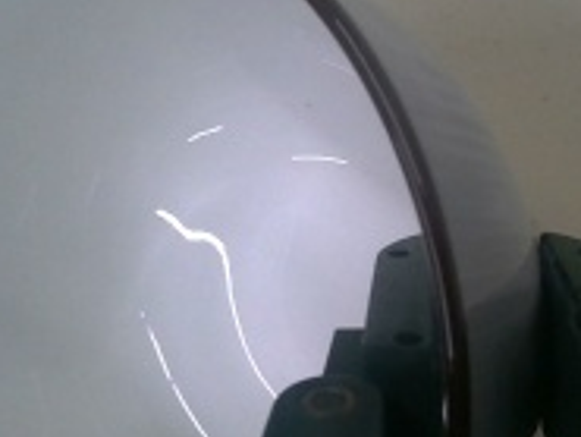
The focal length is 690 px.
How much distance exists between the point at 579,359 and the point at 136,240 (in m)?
0.117

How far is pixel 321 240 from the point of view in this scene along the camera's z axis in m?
0.145

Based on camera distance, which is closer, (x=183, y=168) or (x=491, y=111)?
(x=491, y=111)

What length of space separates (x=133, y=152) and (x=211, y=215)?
0.021 m

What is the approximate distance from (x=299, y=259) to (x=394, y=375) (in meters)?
0.080

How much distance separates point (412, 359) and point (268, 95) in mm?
76

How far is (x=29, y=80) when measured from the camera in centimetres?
13.0

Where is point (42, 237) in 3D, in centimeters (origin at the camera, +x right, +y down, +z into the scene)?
(-5.2, 0.4, 16.1)

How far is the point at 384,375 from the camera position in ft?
0.230

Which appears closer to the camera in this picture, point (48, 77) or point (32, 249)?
point (48, 77)

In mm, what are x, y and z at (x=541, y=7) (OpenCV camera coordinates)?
(48, -41, 127)

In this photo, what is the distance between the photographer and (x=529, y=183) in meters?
0.129

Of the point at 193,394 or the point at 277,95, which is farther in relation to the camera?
the point at 193,394

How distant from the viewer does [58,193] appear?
0.507 feet

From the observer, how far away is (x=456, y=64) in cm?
13.7

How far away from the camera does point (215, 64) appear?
0.129 m

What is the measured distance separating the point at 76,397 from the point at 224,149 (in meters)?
0.070

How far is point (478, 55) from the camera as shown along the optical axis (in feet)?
0.440

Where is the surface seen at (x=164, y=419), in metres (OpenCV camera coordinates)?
(-0.029, 0.048, 0.170)

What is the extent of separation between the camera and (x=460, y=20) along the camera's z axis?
13.6cm

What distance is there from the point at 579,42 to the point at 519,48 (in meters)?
0.012
